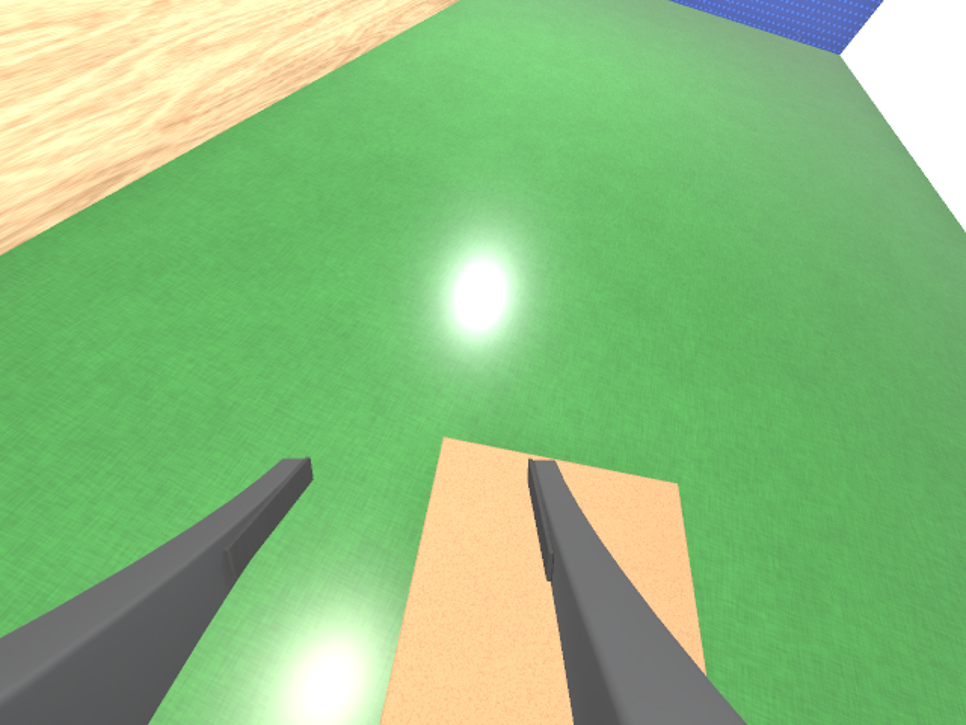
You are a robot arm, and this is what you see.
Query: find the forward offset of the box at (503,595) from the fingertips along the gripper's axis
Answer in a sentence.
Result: The approach-axis offset between the TCP and the box is 6.3 cm.
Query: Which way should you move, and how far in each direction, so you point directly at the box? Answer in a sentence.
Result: Relative to where the gripper currently aims, the box lies 2.9 cm right and 12.3 cm down.
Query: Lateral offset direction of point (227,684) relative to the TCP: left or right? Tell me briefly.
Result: Relative to my fingers, point (227,684) is on my left.
